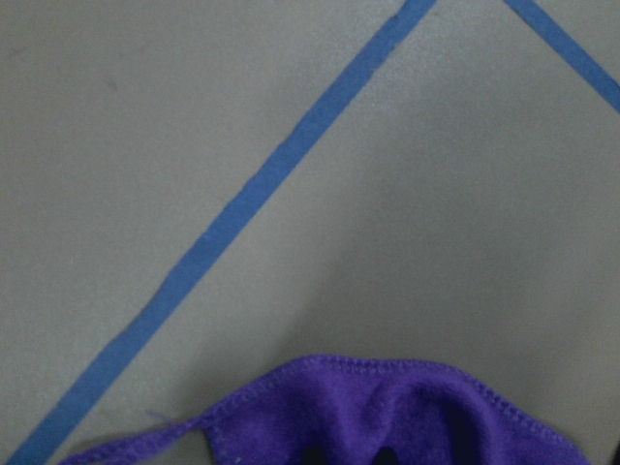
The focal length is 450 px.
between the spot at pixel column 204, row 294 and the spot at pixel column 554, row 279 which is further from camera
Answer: spot at pixel column 554, row 279
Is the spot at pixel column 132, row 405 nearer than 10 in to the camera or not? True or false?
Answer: True.
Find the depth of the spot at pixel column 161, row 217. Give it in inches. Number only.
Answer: 6.3
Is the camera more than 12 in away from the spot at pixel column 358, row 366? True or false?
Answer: False.
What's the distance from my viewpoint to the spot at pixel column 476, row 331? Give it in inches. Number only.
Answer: 7.0
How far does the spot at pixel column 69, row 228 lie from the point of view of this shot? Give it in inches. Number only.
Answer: 6.1
